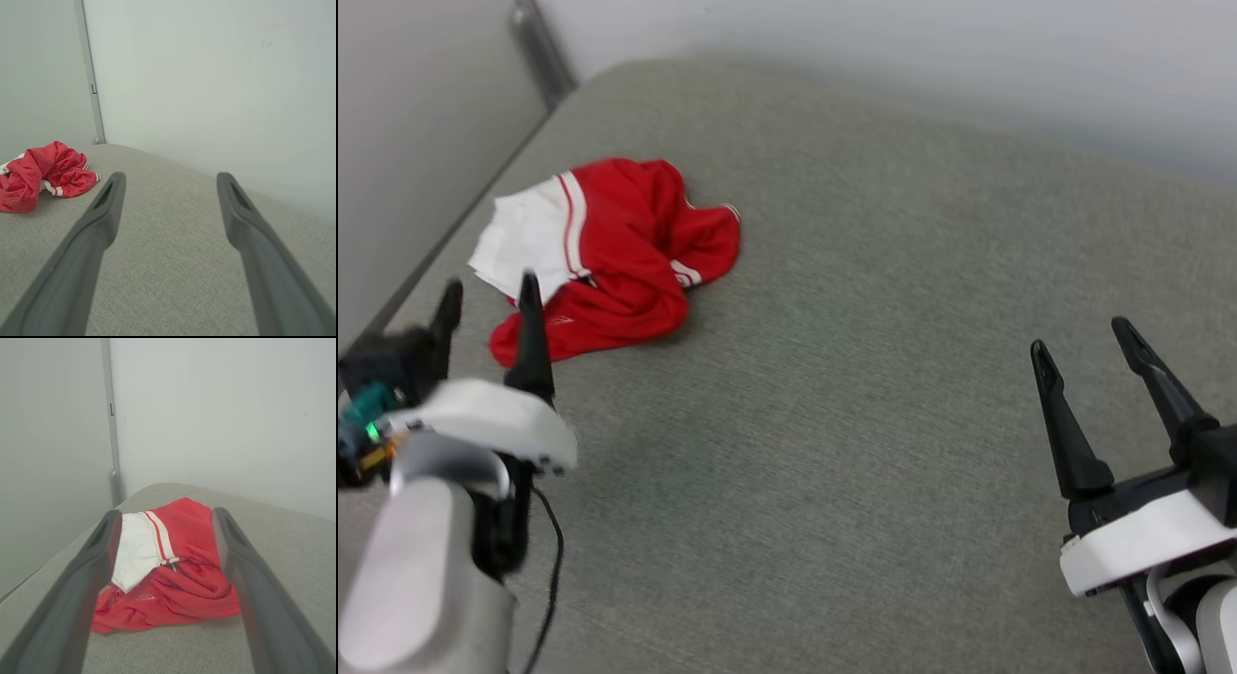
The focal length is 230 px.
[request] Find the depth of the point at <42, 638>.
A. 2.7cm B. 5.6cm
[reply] B
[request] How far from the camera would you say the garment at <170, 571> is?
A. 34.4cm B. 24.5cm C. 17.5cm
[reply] B
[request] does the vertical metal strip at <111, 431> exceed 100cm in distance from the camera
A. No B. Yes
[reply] A
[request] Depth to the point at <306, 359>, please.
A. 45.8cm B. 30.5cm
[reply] A
